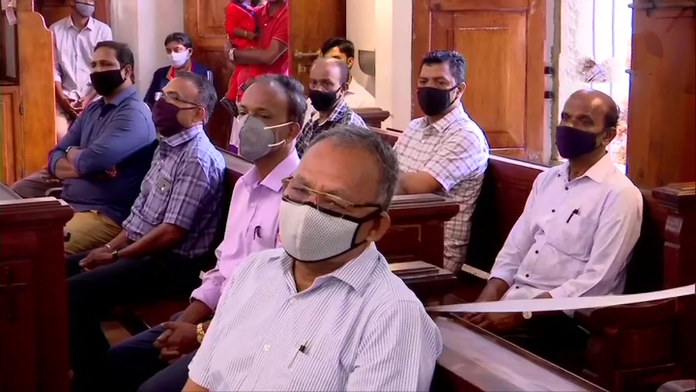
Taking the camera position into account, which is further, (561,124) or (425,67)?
(425,67)

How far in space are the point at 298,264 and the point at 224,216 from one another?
5.21 ft

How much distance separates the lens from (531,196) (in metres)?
2.97

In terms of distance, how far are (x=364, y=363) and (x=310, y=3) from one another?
464 centimetres

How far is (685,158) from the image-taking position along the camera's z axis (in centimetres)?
337

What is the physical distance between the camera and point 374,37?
19.2ft

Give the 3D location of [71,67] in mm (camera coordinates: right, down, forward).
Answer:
(-2080, -967, 7258)

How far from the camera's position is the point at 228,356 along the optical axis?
68.6 inches

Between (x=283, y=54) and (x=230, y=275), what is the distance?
3.69 meters

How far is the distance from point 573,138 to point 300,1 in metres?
3.41

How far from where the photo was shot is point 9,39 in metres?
6.57

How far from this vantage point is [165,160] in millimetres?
3365

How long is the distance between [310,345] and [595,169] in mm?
1394

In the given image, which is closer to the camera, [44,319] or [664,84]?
[44,319]

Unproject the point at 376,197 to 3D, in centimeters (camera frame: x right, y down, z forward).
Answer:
(5, 0, 172)

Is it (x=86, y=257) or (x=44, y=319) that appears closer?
(x=44, y=319)

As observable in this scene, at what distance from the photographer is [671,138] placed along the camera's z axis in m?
3.42

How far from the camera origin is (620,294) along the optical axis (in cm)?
262

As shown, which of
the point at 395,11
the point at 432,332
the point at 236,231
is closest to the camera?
the point at 432,332

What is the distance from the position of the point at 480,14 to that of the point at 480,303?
339 centimetres

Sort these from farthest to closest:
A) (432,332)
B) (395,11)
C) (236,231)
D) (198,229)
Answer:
(395,11)
(198,229)
(236,231)
(432,332)

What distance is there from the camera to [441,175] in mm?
3295

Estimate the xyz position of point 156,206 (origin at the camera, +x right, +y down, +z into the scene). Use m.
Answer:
(-0.66, 0.04, 3.33)
